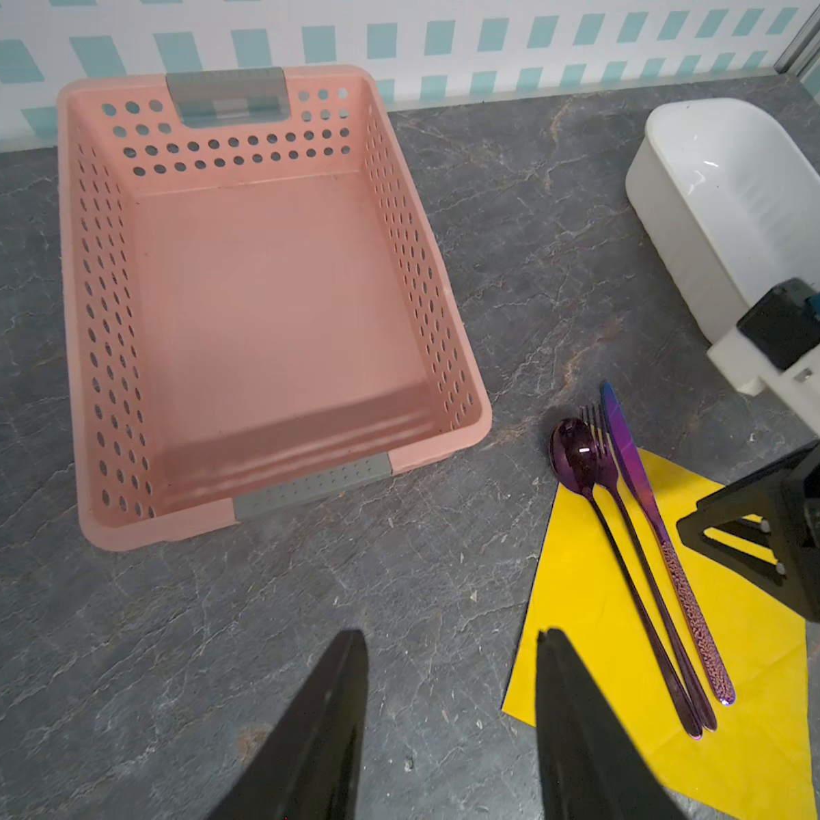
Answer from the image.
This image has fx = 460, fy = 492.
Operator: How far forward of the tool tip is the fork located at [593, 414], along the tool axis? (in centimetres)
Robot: 26.7 cm.
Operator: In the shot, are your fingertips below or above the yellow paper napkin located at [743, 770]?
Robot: The fingertips appear above the yellow paper napkin located at [743, 770] in the shot.
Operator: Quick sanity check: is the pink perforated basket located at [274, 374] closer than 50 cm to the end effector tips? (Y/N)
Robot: Y
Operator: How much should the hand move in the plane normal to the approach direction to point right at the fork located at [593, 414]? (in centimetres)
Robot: Aligning the claw with the fork located at [593, 414] in the tool frame takes 12.1 cm right and 9.3 cm down.
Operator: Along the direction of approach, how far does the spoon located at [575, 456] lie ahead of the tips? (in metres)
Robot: 0.221 m ahead.
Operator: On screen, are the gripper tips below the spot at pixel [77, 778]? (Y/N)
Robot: N.
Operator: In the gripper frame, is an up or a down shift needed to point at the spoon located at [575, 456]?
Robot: In gripper coordinates, pointing straight at the spoon located at [575, 456] requires the gripper to move down.
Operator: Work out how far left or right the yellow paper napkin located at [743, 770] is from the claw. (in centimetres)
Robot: 19.3 cm right to line up with the yellow paper napkin located at [743, 770].
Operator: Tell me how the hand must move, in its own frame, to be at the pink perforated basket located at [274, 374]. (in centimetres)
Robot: The fingertips will meet the pink perforated basket located at [274, 374] after a gripper-frame move of 12.6 cm left, 5.1 cm down and 25.0 cm forward.
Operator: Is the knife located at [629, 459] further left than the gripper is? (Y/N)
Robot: N
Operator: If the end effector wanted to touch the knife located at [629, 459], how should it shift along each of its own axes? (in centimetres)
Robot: Using the gripper's own axes, the move from the fingertips to the knife located at [629, 459] is 14.5 cm right, 11.6 cm down and 23.9 cm forward.
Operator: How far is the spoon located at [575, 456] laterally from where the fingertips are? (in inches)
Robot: From here, 3.8 in right.
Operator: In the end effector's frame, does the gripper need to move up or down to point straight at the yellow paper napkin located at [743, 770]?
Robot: In the gripper's frame, pointing straight at the yellow paper napkin located at [743, 770] requires the gripper to move down.
